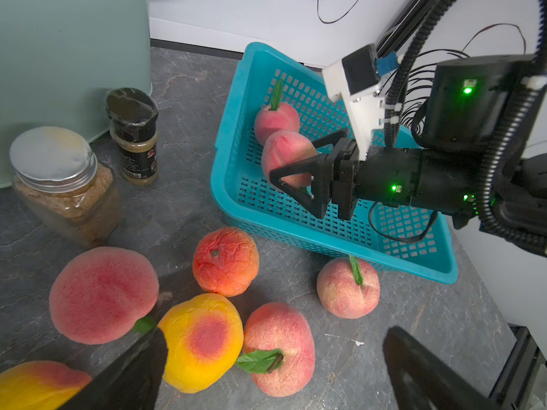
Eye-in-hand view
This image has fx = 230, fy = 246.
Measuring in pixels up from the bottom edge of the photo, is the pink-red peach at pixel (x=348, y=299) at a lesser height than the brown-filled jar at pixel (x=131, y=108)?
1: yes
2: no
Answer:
1
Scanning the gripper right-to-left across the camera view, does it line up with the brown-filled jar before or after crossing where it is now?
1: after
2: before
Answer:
1
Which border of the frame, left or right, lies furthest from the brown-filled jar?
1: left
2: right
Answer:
2
